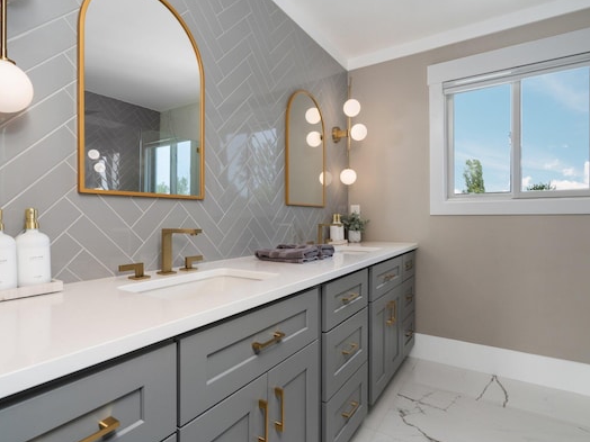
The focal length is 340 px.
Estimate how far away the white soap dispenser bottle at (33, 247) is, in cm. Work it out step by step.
Endpoints: (31, 207), (35, 285)
True size ≈ 20.9 cm
Size in the image = √((35 − 31)² + (285 − 207)²) = 78 px
Depth = focal length × true size / size in the image = 340 × 20.9 / 78 = 91.1 cm
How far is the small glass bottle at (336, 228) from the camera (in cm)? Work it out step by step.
Endpoints: (336, 213), (337, 243)
True size ≈ 22.7 cm
Size in the image = √((337 − 336)² + (243 − 213)²) = 30 px
Depth = focal length × true size / size in the image = 340 × 22.7 / 30 = 257.3 cm
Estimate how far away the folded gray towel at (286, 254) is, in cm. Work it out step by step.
Endpoints: (254, 254), (318, 253)
True size ≈ 29.8 cm
Size in the image = √((318 − 254)² + (254 − 253)²) = 64 px
Depth = focal length × true size / size in the image = 340 × 29.8 / 64 = 158.3 cm
